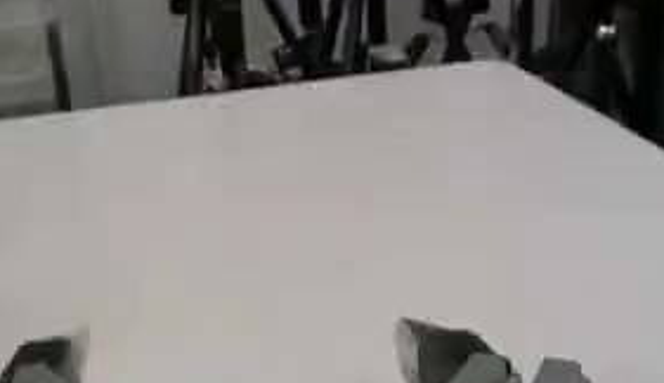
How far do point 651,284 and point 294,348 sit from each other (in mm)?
173

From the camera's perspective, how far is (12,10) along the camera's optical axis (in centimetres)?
139.2

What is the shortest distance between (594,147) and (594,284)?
0.180m

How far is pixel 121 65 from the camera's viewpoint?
162.1 cm

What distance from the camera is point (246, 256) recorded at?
0.434 meters

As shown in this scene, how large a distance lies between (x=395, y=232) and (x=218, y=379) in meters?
0.157

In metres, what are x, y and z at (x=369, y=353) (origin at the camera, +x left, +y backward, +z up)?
(-0.015, -0.347, -0.070)

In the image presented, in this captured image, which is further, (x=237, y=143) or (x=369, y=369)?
(x=237, y=143)

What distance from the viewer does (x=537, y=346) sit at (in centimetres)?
34.8

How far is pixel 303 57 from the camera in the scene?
1285mm

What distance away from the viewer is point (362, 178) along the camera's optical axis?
526mm

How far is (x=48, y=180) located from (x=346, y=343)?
11.89 inches

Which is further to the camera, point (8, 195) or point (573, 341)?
point (8, 195)

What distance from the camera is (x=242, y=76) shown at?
3.828ft

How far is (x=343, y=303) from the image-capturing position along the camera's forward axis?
385 mm

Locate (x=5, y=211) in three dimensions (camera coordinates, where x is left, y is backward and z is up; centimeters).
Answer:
(22.1, -50.7, -1.4)

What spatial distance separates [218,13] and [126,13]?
54.9 cm

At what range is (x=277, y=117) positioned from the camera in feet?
2.145

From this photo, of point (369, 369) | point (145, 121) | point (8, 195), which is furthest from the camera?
point (145, 121)

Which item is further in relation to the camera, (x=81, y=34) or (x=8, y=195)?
(x=81, y=34)

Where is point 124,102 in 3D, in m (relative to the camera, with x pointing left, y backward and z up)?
(0.449, -1.640, 0.190)

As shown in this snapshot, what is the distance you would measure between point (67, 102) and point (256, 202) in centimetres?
59.3

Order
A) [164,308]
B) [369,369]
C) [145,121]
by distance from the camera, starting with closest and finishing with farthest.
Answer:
1. [369,369]
2. [164,308]
3. [145,121]
